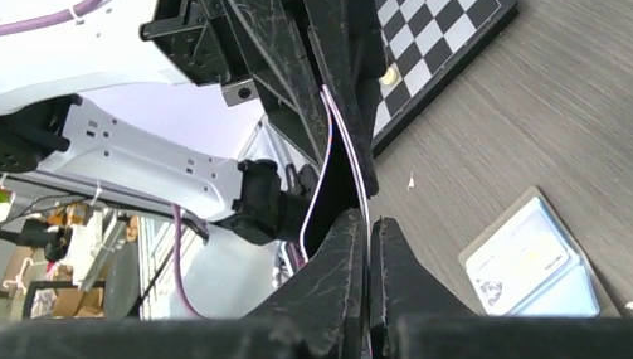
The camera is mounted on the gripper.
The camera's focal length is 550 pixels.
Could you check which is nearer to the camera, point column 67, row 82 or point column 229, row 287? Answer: point column 67, row 82
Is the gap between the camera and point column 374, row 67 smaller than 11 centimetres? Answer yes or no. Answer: No
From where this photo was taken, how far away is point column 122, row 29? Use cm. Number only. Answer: 36.0
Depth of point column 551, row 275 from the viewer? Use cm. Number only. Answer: 41.9
